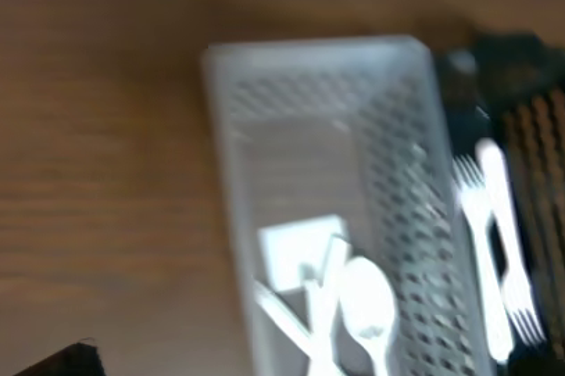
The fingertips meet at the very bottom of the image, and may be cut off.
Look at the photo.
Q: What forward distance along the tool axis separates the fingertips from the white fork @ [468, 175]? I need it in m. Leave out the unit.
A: 0.263
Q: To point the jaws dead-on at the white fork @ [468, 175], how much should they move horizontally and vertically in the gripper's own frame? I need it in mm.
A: right 133, down 60
